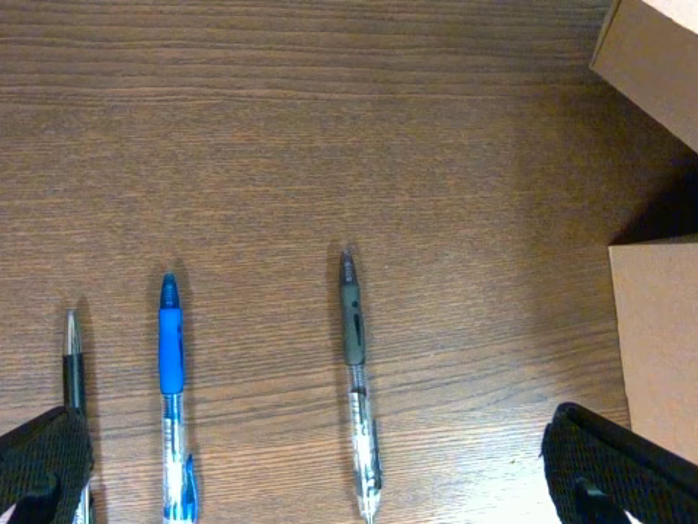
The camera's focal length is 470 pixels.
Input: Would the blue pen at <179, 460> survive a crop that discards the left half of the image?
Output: no
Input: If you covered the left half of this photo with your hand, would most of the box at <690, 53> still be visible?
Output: yes
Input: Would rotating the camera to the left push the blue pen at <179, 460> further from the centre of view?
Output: no
